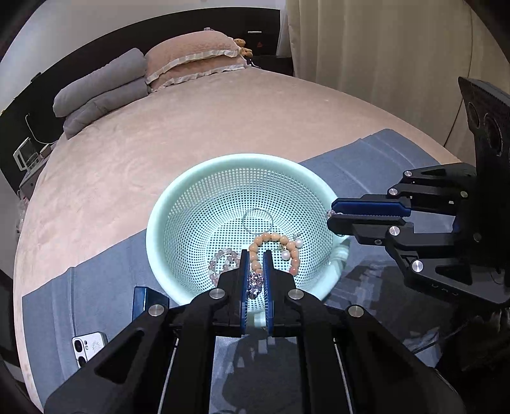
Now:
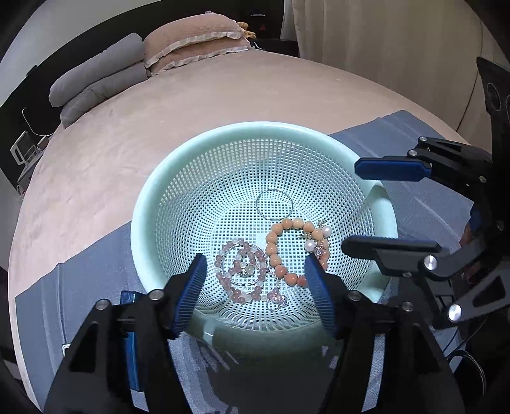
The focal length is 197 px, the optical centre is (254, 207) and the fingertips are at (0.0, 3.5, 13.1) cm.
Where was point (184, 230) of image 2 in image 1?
[185, 240]
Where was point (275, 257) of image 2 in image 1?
[256, 263]
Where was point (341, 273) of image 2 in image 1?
[306, 277]
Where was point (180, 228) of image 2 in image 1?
[182, 239]
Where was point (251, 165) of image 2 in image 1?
[239, 189]
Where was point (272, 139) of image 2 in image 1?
[259, 168]
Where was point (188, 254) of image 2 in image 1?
[188, 260]
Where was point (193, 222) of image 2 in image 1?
[191, 234]
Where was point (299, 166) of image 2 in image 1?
[279, 190]
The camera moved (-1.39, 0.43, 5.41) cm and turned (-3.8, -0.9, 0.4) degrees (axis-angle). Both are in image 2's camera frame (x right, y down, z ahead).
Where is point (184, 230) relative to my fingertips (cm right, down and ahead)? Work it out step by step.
Same point in image 1: (185, 240)
Lens distortion: small
Without the rotation = (185, 240) rotated by (3.8, 0.9, -0.4) degrees = (189, 227)
Disparity in x = 189 − 184 = 5 px, too small to triangulate
Depth ≈ 18.9 cm
Right of the camera ≈ -7.0 cm
Down from the camera ≈ 2.3 cm
From the fingertips = (right, down, depth) − fingertips = (-7.0, 2.3, 18.9) − (0.0, 3.5, 13.1) = (-7.0, -1.2, 5.8) cm
Between the fingers? no
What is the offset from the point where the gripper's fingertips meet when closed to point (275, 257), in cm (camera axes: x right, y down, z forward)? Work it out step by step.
Same point in image 1: (256, 263)
Lens distortion: small
Without the rotation = (256, 263) rotated by (3.8, 0.9, -0.4) degrees = (259, 249)
Disparity in x = 259 − 275 = -16 px
Pixels from centre = 259 − 254 = 5 px
Depth = (focal length × move right − pixels from centre × move ahead) ÷ disparity = (197 × (-1.39) − 5 × 5.41) ÷ (-16) = (-273.83 − 27.05) ÷ (-16) = -300.88 ÷ (-16) = 18.8 cm
Right of the camera ≈ 2.1 cm
Down from the camera ≈ 4.9 cm
From the fingertips = (right, down, depth) − fingertips = (2.1, 4.9, 18.8) − (0.0, 3.5, 13.1) = (2.1, 1.4, 5.7) cm
Between the fingers? no
